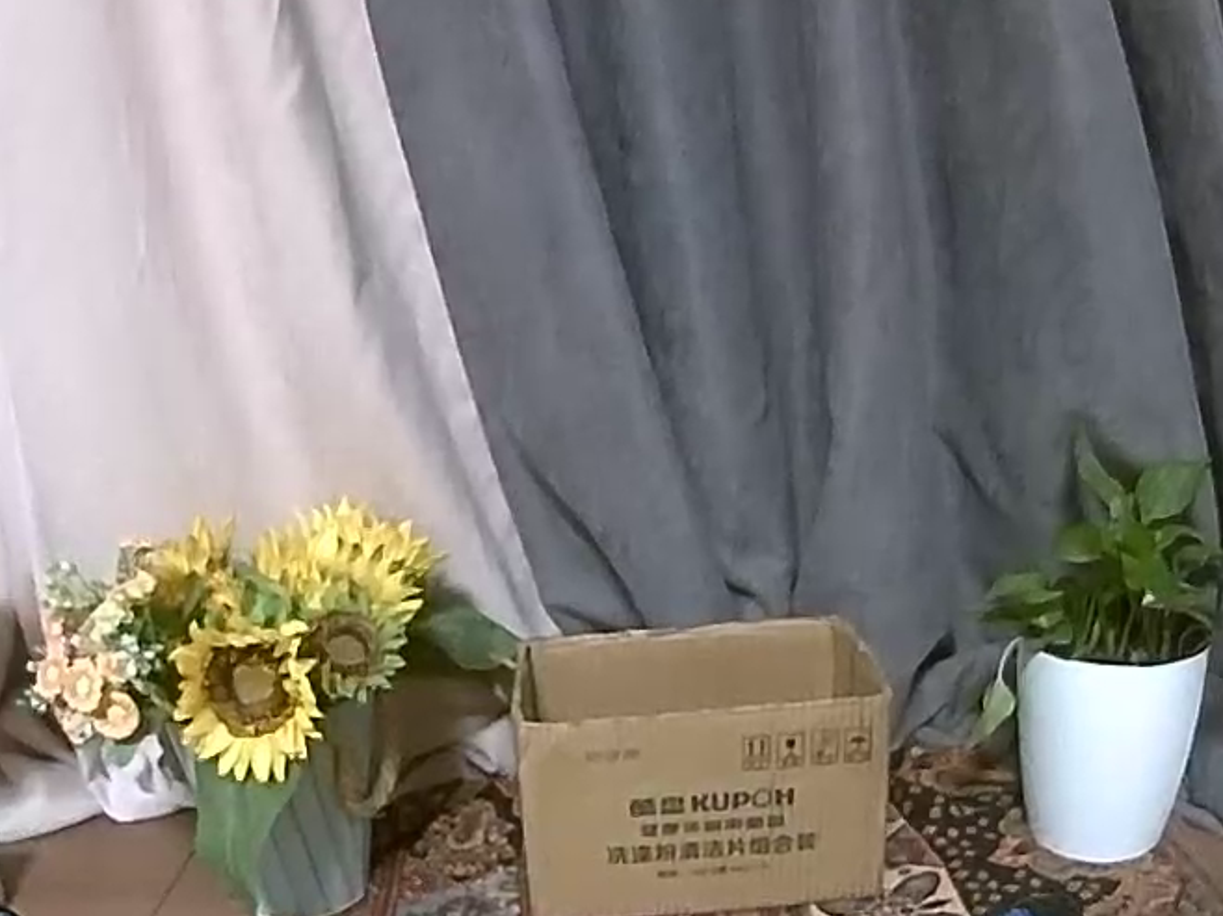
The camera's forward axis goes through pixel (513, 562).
how far is the white potted plant from the camera along each axis (x right, y down, z forward)? give three numbers in inches.

[15.4, 4.4, 26.2]

